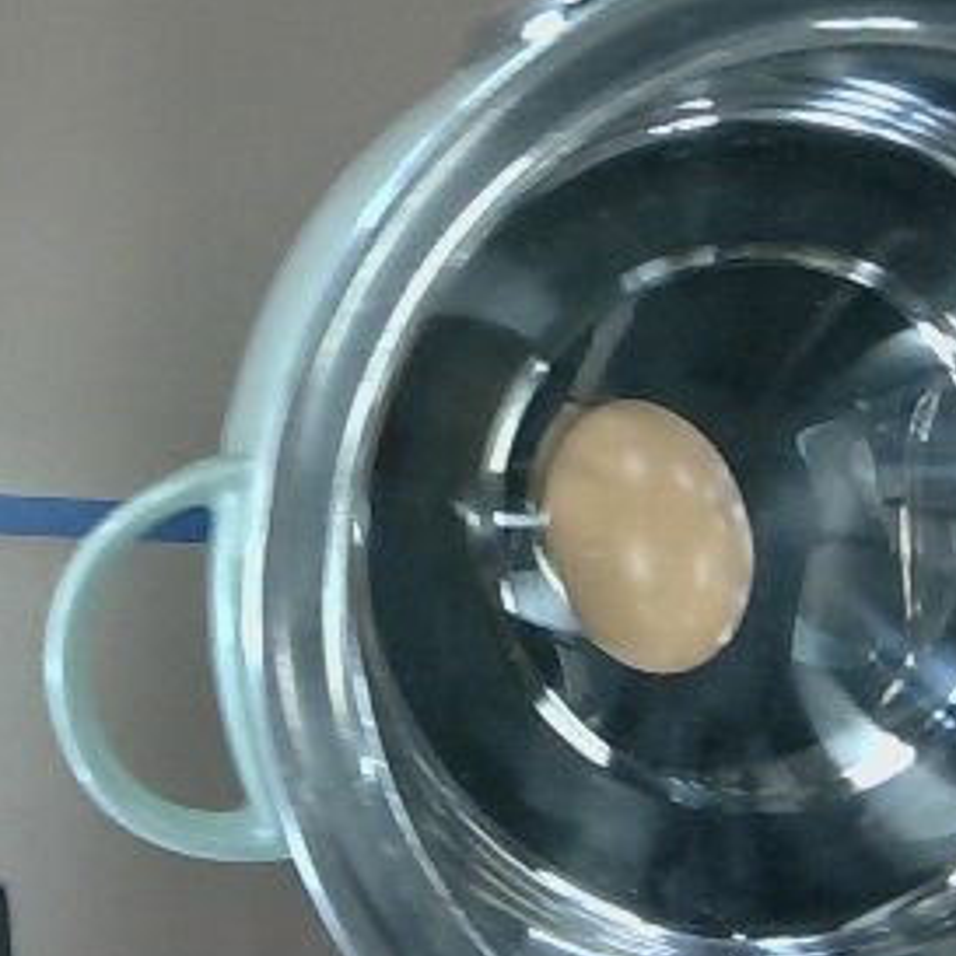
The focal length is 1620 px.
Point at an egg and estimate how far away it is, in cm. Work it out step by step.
Location: (646, 534)
Endpoints: (646, 400), (646, 670)
Span in pixels = 670 - 400 = 270 px
Physical span ≈ 5.6 cm
Distance = focal length · physical span / span in pixels = 1620 · 5.6 / 270 = 33.6 cm
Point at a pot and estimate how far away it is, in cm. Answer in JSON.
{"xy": [334, 698], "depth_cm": 27.7}
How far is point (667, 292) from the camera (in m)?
0.366
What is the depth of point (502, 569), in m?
0.361
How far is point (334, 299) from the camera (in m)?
0.275
